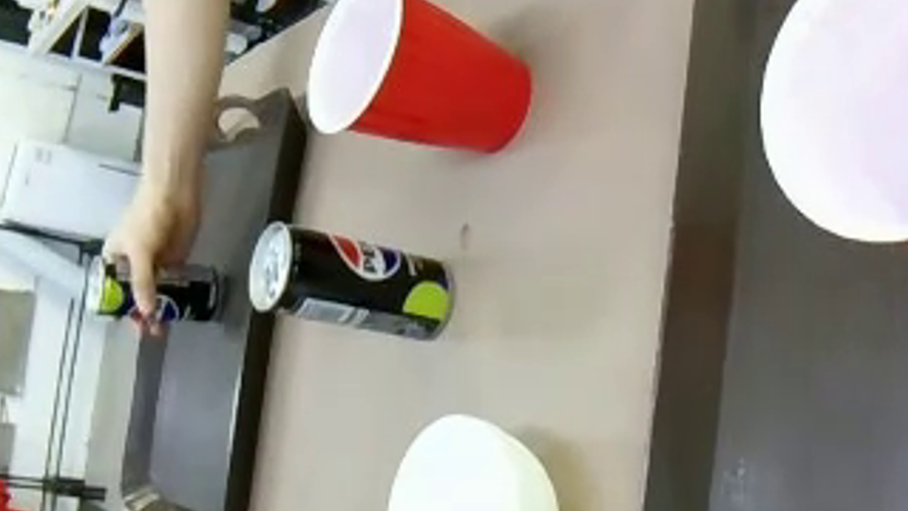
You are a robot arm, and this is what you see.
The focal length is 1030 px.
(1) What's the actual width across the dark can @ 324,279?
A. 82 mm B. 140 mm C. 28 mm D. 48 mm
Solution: D.
